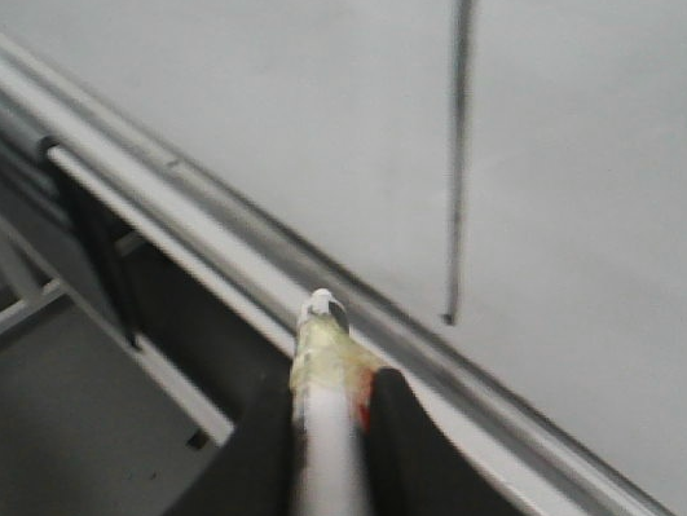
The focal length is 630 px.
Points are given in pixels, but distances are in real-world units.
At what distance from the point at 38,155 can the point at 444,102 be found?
40.6 cm

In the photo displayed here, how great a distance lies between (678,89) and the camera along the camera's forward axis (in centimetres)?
12.2

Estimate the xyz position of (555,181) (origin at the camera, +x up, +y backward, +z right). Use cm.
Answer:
(1.8, -15.4, 5.1)

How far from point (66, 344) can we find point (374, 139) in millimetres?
1195

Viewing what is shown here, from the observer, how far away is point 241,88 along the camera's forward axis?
227mm

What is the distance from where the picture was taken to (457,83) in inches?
6.19

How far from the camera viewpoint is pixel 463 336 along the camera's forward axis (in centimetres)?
22.0

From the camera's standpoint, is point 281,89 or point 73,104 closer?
point 281,89

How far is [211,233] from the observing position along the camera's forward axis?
1.081ft

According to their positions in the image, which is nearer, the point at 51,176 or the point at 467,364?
the point at 467,364

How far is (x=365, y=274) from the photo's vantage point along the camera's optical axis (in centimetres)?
24.2

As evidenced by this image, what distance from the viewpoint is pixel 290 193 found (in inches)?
9.71

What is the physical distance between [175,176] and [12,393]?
40.94 inches

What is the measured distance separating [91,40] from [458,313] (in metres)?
0.211

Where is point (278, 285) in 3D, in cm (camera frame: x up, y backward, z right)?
(-1.3, -31.0, -3.2)

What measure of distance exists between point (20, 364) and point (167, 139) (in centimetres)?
108.6

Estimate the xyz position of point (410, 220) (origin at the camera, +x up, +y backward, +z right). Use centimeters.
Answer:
(1.2, -20.2, 2.1)

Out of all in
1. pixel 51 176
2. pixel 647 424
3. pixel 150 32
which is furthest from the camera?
pixel 51 176

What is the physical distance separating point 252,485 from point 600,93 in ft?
0.345

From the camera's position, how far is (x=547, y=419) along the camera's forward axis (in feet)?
0.697

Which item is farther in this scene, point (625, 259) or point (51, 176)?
point (51, 176)

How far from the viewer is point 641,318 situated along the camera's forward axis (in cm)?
16.0

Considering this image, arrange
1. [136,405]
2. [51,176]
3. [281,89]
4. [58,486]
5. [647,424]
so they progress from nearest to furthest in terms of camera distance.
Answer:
[647,424] → [281,89] → [51,176] → [58,486] → [136,405]
